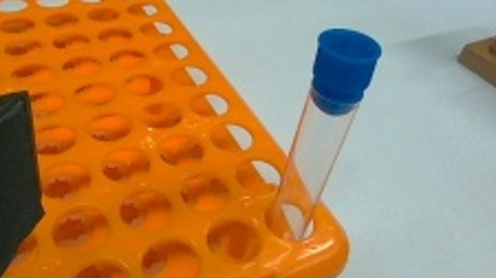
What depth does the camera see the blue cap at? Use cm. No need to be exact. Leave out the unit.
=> 12
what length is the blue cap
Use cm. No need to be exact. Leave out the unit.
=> 2
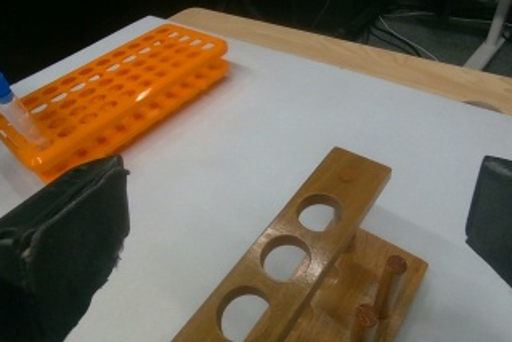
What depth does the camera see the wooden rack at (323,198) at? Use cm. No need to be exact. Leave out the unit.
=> 18
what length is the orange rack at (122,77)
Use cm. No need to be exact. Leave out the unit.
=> 24
